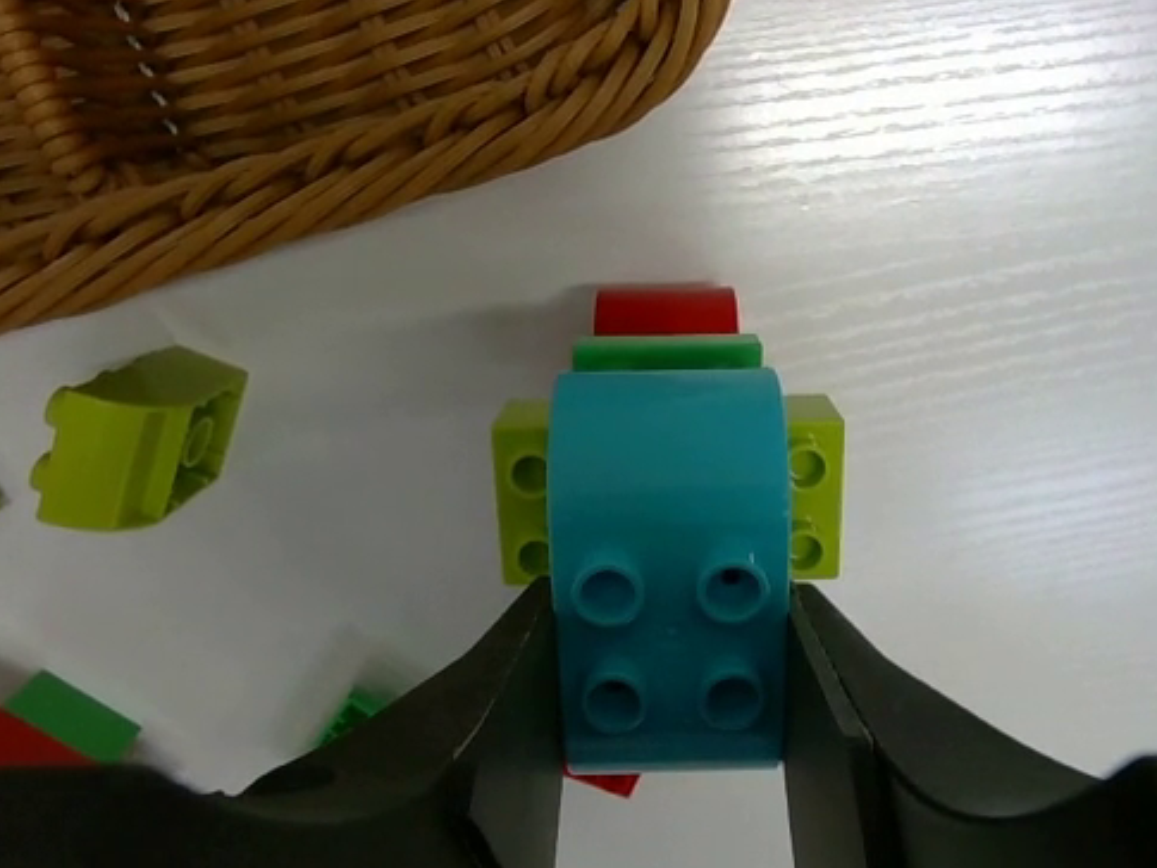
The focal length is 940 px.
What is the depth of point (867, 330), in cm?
23.9
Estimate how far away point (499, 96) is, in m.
0.163
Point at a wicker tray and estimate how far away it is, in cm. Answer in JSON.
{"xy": [177, 75], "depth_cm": 20.8}
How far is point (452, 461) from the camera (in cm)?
24.7
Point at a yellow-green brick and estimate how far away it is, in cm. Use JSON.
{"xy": [812, 420], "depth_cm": 15.6}
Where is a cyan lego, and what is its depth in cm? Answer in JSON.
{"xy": [669, 461], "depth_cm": 12.5}
